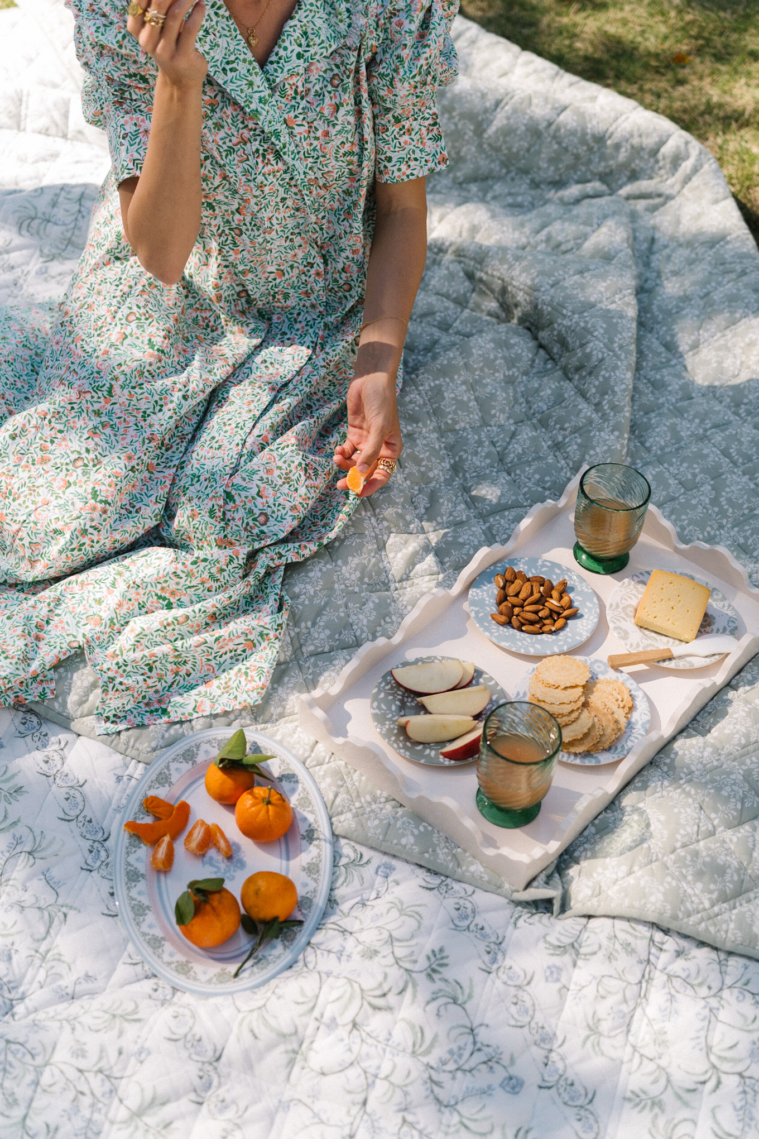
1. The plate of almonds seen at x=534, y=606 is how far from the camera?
about 5.2 feet
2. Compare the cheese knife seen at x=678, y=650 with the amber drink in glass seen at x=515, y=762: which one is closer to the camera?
the amber drink in glass
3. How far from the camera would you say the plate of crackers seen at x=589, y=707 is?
about 4.9 feet
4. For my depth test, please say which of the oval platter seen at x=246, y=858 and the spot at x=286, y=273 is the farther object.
the spot at x=286, y=273
